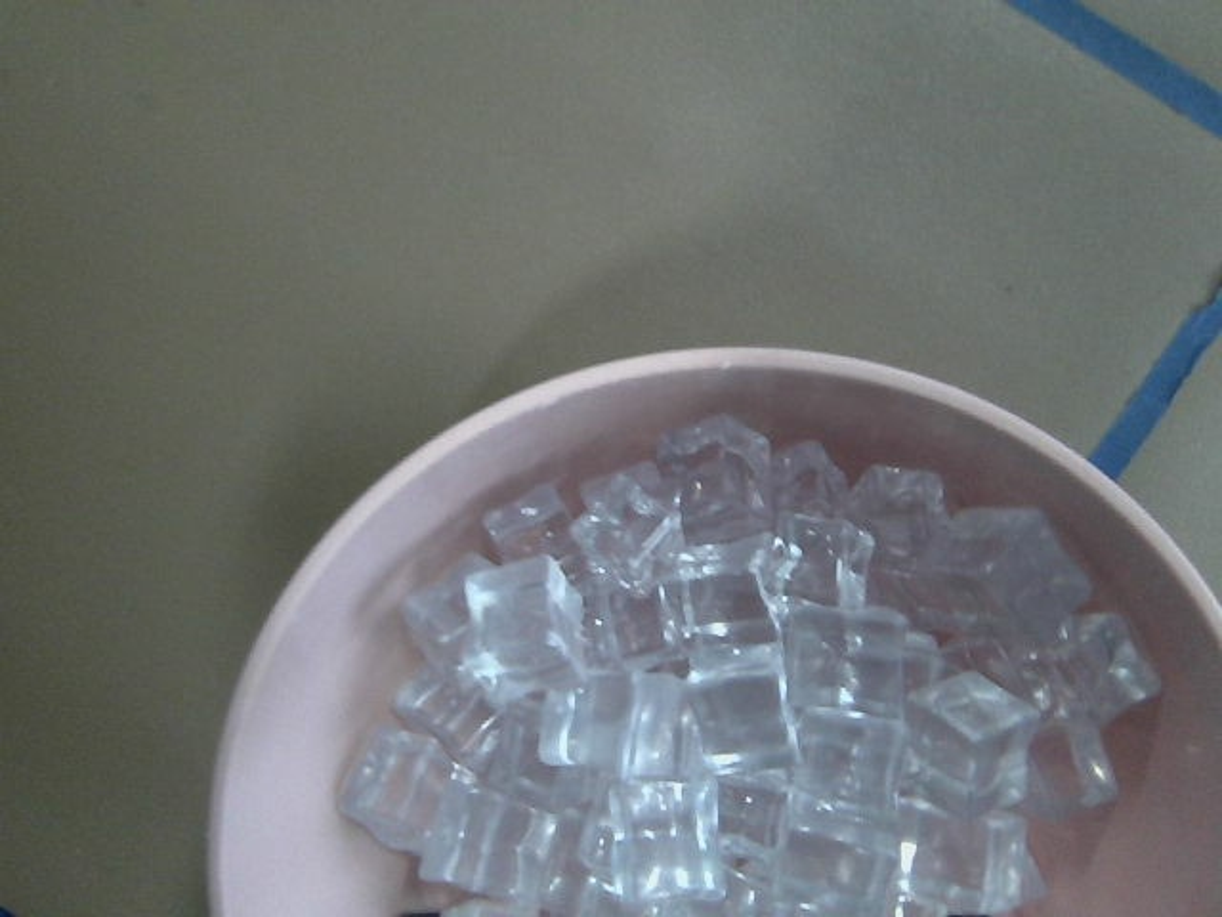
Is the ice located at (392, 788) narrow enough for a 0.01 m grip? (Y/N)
N
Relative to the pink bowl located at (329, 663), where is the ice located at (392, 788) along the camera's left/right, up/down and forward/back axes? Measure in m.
right: 0.010, down: 0.033 and forward: 0.016
